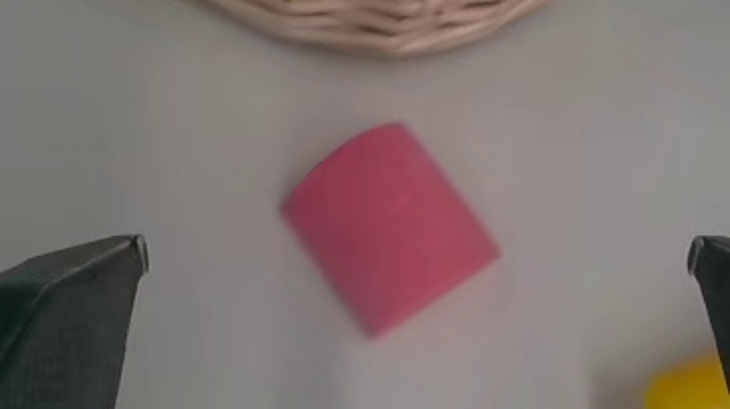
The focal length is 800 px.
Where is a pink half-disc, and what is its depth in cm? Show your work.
Position in the image: (380, 216)
Edge pixels: (333, 151), (435, 296)
Apparent size = sqrt((435 - 333)^2 + (296 - 151)^2) = 177 px
True size ≈ 5.1 cm
Depth = focal length * true size / apparent size = 800 * 5.1 / 177 = 23.1 cm
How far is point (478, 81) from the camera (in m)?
0.268
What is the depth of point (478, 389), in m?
0.225
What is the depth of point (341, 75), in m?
0.258
